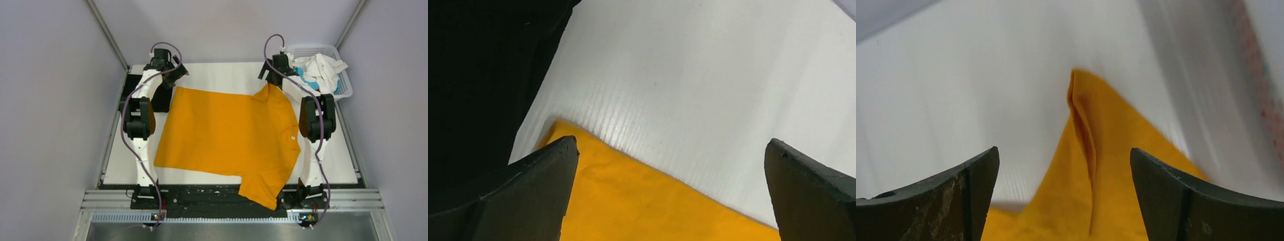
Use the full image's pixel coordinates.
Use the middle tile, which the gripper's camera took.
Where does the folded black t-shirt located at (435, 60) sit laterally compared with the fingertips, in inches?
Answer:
4.0 left
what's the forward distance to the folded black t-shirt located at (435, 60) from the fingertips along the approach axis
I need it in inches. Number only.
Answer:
1.0
